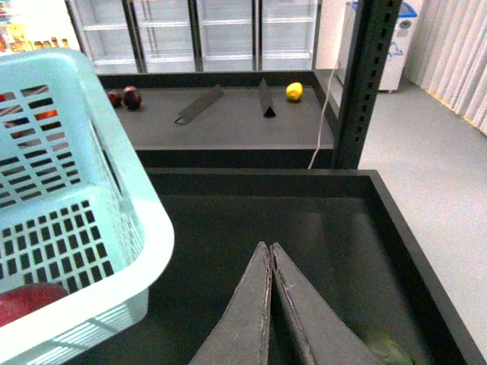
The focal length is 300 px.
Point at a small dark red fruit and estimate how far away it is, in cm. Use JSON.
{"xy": [132, 98], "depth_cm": 123.1}
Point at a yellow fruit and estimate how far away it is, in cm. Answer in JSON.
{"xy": [294, 89], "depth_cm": 122.9}
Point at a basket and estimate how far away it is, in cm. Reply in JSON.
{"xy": [85, 224], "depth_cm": 38.8}
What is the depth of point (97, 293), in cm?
16.1
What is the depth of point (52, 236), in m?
0.377
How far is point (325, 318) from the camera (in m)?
0.067
